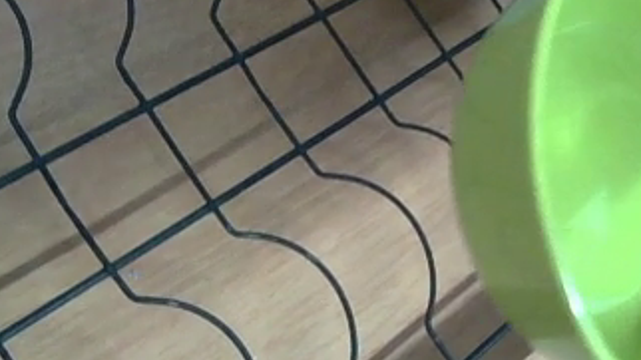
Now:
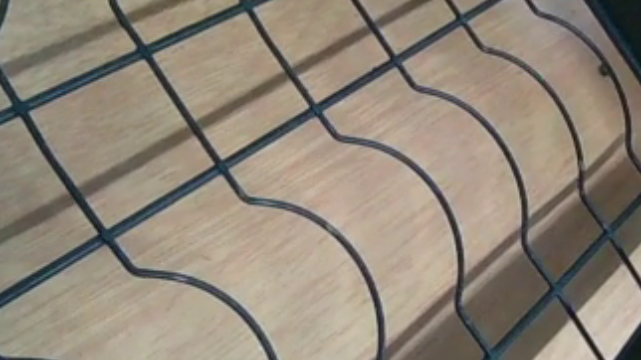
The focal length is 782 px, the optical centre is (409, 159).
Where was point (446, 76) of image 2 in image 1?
[433, 108]
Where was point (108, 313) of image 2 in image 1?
[121, 329]
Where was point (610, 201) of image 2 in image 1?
hidden
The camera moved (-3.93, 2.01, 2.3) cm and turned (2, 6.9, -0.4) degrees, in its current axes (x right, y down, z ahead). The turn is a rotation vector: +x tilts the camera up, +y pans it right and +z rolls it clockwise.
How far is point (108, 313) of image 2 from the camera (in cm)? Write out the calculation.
In image 1: (121, 329)
Lens distortion: small
Without the rotation = (121, 329) rotated by (-2, -6.9, 0.4) degrees = (4, 366)
Parallax in x = 4 - 108 = -104 px
Pixels from centre = 4 - 409 = -405 px
Depth = (focal length × move right - pixels from centre × move ahead) / parallax = (782 × (-3.93) - (-405) × 2.3) / (-104) = (-3073.26 - (-931.5)) / (-104) = -2141.76 / (-104) = 20.6 cm
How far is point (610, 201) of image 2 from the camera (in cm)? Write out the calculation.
In image 1: hidden, so can't triangulate
Depth ≈ 31.3 cm
